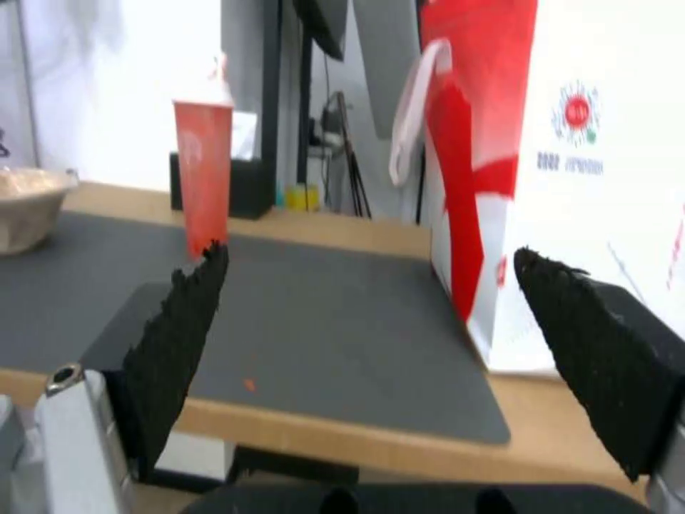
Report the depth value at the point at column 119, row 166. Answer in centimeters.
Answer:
About 95.3 centimeters
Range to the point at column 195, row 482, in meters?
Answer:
About 1.193 meters
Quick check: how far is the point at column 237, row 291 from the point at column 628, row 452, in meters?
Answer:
About 0.435 meters
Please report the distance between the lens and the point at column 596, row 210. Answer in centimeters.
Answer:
About 30.6 centimeters
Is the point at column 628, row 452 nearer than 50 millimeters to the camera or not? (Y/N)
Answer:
N
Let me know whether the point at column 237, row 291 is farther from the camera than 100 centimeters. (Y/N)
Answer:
N
